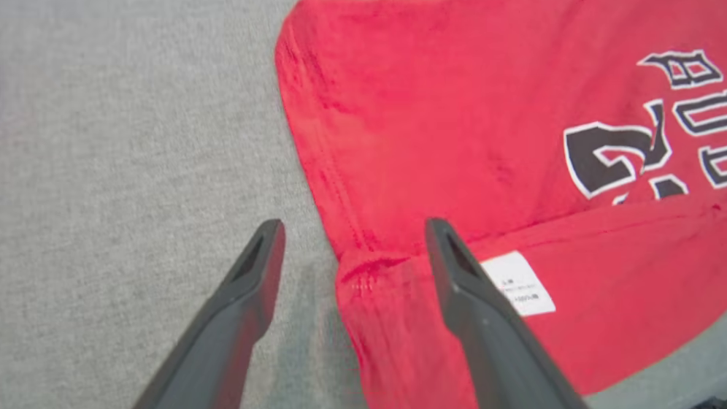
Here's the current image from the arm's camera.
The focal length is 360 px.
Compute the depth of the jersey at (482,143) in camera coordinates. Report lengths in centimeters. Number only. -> 19.3
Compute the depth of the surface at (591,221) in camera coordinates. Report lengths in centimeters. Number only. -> 17.5
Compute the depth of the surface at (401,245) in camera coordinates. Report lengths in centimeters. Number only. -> 17.4
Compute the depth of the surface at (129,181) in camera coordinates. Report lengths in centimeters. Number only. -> 17.5
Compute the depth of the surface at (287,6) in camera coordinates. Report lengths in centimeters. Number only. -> 21.2
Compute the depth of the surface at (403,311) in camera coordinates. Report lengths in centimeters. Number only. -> 15.4
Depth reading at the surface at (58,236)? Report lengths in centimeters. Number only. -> 16.6
